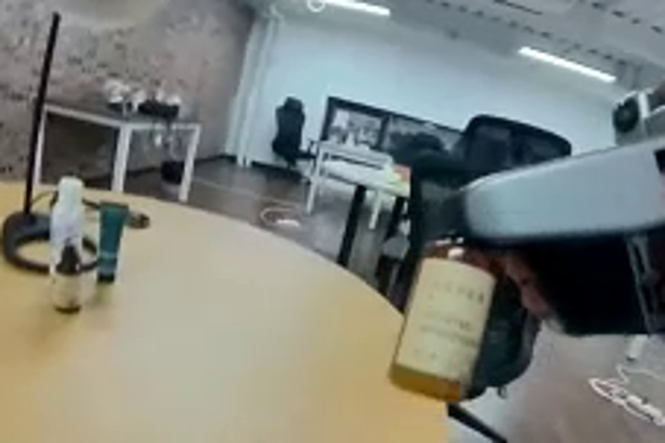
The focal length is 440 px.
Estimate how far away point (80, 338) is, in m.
0.425
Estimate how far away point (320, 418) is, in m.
0.420
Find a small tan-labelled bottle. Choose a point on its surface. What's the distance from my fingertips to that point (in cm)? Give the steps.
Where the fingertips would meet: pixel (382, 426), depth ≈ 11.0 cm
Small tan-labelled bottle: pixel (449, 303), depth ≈ 14.8 cm
Forward = object depth − fingertip depth = 14.8 − 11.0 = 3.8 cm
Right of the fingertips ≈ 2.5 cm
Down from the fingertips ≈ -2.6 cm
Distance = √(forward² + right² + down²) = √(3.8² + 2.5² + (-2.6)²) = 5.2 cm
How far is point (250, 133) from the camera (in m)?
5.653
